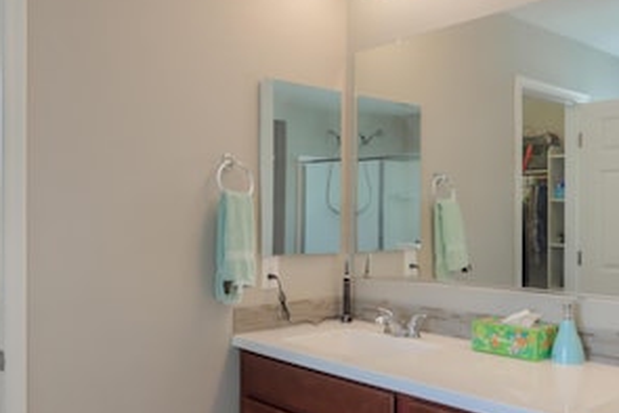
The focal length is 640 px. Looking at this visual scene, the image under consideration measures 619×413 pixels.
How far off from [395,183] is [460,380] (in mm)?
1023

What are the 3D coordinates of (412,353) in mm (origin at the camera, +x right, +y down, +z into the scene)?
(357, 508, 2204)

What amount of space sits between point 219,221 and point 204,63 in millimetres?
558

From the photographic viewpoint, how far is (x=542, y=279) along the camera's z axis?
206cm

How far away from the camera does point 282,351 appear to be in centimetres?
214

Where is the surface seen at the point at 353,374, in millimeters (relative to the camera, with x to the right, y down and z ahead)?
(131, 495, 1881)

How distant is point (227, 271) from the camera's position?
87.7 inches

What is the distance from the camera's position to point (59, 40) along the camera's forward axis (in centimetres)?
196

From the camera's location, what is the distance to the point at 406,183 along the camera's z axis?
2.53 m

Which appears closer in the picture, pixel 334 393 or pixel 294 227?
pixel 334 393

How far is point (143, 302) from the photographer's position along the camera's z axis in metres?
2.13

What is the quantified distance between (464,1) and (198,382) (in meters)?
1.65

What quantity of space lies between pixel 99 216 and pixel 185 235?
1.03ft

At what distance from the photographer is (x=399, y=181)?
2.55 metres

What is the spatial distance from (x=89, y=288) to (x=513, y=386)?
1.28m

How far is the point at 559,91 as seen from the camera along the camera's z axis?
2010 mm

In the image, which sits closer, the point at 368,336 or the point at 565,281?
the point at 565,281

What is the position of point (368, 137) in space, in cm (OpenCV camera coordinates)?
(25, -28, 265)

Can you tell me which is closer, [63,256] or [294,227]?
[63,256]

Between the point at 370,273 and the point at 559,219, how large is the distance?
0.86 metres

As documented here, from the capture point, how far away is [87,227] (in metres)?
2.01
